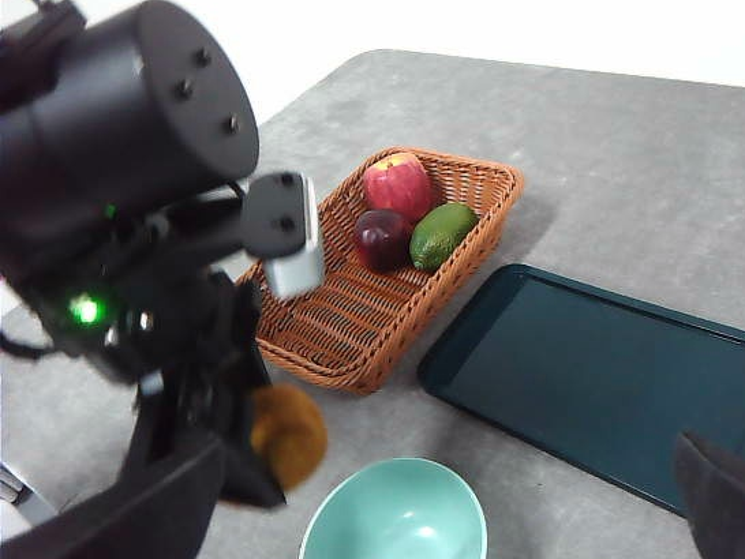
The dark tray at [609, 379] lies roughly 38.7 centimeters from the fingertips.
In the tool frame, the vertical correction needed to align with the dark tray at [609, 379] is 15.9 centimeters down.
